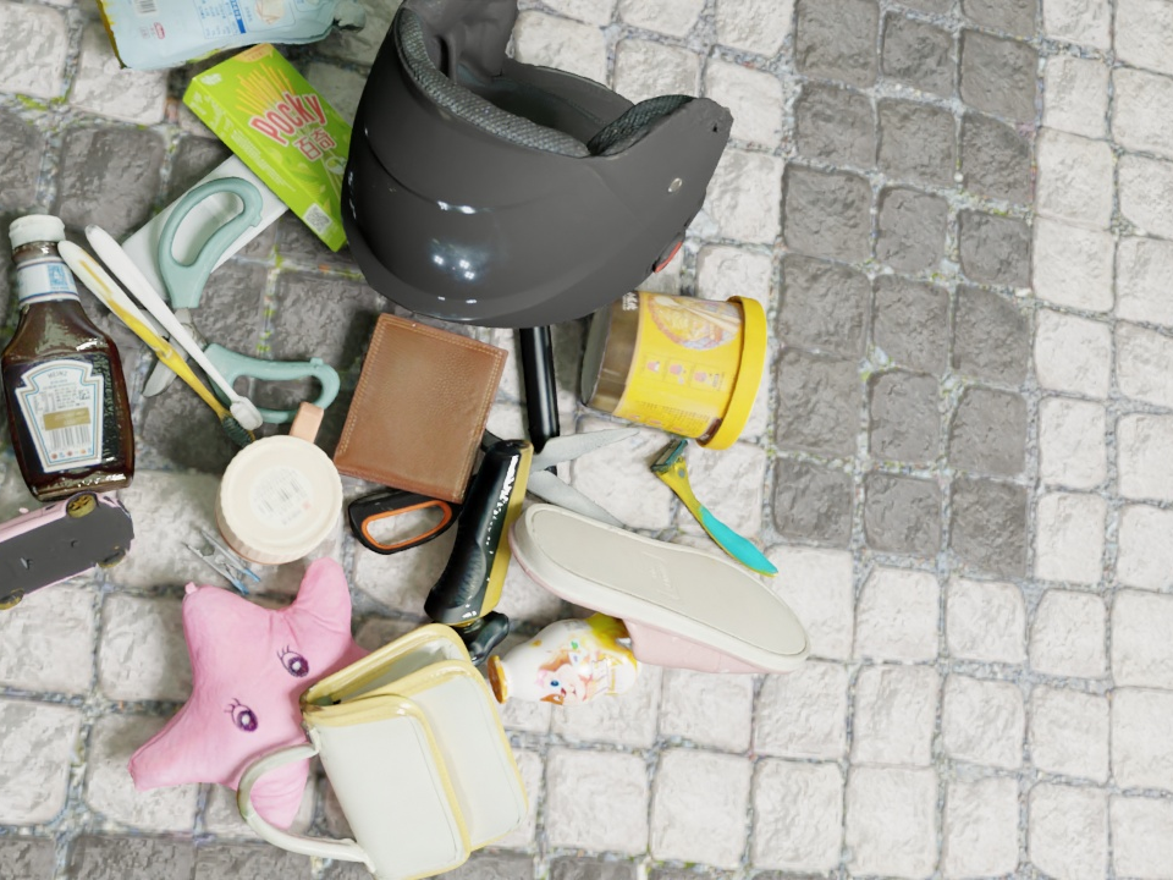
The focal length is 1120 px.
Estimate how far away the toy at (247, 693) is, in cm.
75.8
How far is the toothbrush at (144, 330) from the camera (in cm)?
78.3
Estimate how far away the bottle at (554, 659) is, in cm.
82.2
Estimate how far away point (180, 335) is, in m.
0.774
